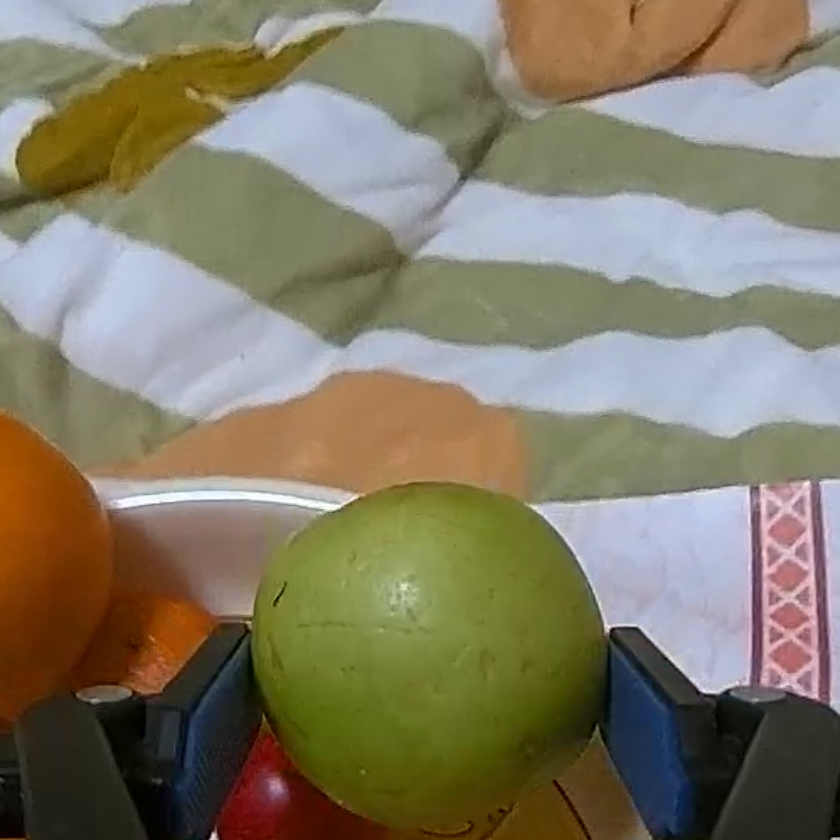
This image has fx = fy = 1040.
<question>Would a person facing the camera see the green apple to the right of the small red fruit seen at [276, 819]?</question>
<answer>no</answer>
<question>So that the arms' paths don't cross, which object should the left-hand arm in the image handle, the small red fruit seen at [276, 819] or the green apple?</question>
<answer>the small red fruit</answer>
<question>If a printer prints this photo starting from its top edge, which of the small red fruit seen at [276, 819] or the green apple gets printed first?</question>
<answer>the green apple</answer>
